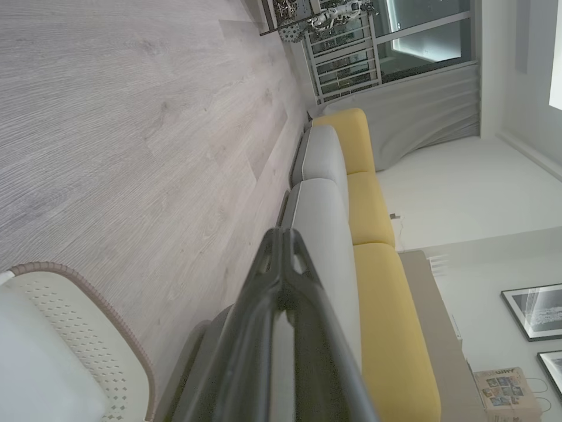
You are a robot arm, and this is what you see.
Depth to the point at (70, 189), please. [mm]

Looks like 531 millimetres.

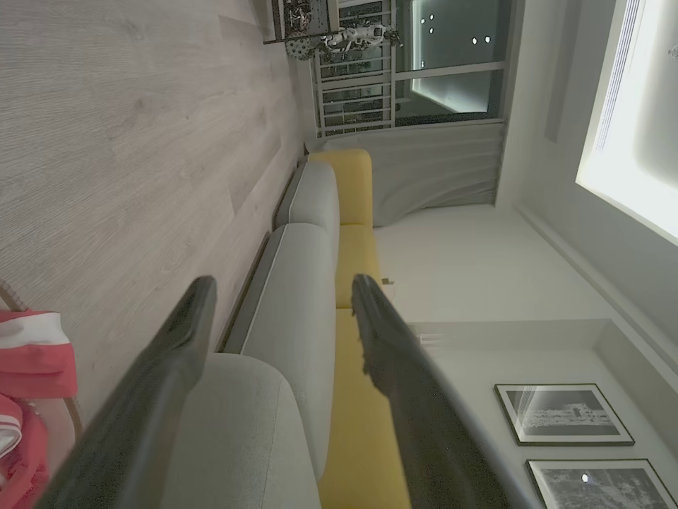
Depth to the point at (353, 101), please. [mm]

Looks like 3788 millimetres.

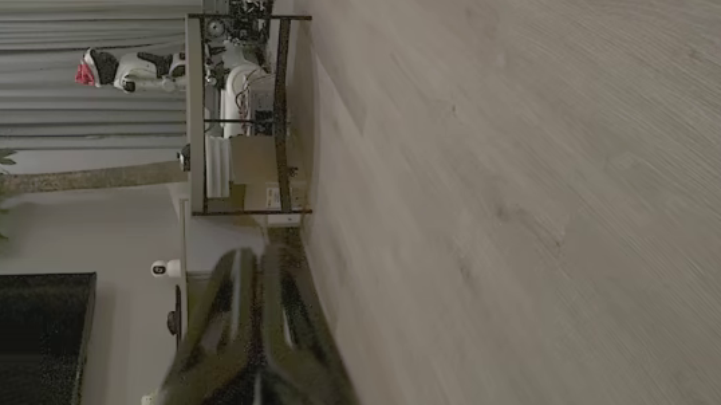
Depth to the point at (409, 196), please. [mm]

Looks like 1516 millimetres.

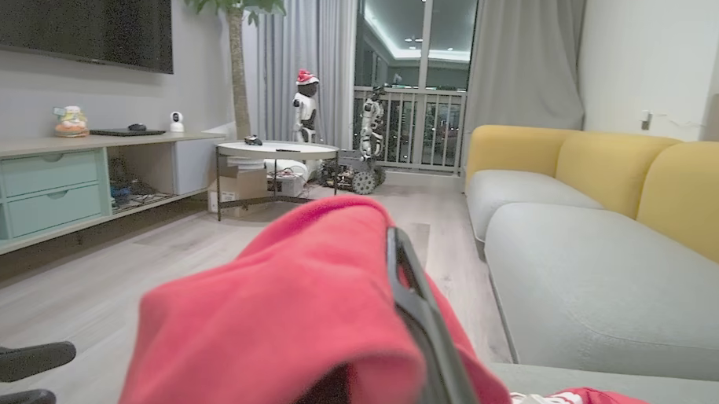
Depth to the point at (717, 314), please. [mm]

Looks like 728 millimetres.

